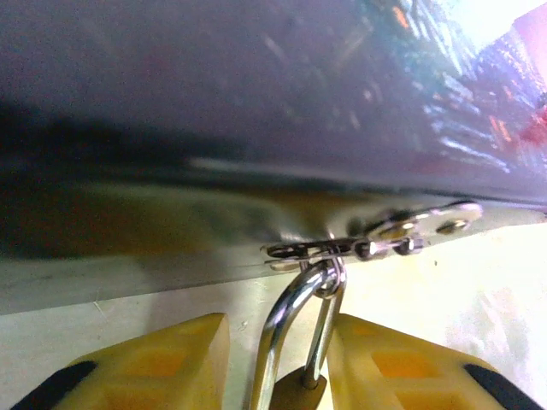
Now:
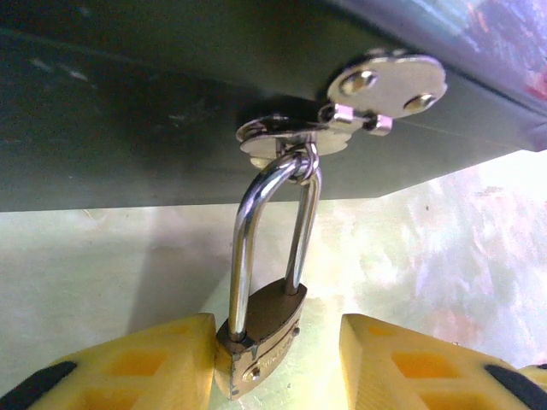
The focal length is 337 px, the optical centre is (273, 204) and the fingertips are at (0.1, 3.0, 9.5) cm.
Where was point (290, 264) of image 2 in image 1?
[310, 358]
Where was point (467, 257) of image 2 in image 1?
[479, 312]
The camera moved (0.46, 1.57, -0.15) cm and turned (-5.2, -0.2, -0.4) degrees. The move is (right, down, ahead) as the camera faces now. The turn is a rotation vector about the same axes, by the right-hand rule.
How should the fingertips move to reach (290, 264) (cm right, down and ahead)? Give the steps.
Same point in image 1: (310, 358)
Lens distortion: small
Without the rotation = (310, 358) rotated by (5.2, 0.2, 0.4) degrees = (309, 323)
Disparity in y = 323 - 264 = 59 px
Pixels from centre = 323 - 204 = 119 px
Depth = (focal length · move down - pixels from centre · move ahead) / disparity = (337 · 1.57 - 119 · (-0.15)) / 59 = (529.09 - (-17.85)) / 59 = 546.94 / 59 = 9.3 cm
Right of the camera = (x - centre x) · depth / focal length = (290 - 273) · 9.3 / 337 = 0.5 cm
Down from the camera = (y - centre y) · depth / focal length = (264 - 204) · 9.3 / 337 = 1.7 cm
From the fingertips = (right, down, depth) - fingertips = (0.5, 1.7, 9.3) - (0.1, 3.0, 9.5) = (0.4, -1.3, -0.2) cm
Is that point where the fingertips would close? maybe
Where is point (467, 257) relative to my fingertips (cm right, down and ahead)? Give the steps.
Same point in image 1: (479, 312)
Lens distortion: small
Without the rotation = (479, 312) rotated by (5.2, 0.2, 0.4) degrees = (475, 281)
Disparity in y = 281 - 257 = 24 px
Pixels from centre = 281 - 204 = 77 px
Depth = (focal length · move down - pixels from centre · move ahead) / disparity = (337 · 1.57 - 77 · (-0.15)) / 24 = (529.09 - (-11.55)) / 24 = 540.64 / 24 = 22.5 cm
Right of the camera ≈ 13.1 cm
Down from the camera ≈ 3.6 cm
From the fingertips = (right, down, depth) - fingertips = (13.1, 3.6, 22.5) - (0.1, 3.0, 9.5) = (13.0, 0.6, 13.0) cm
Is that point where the fingertips would close? no
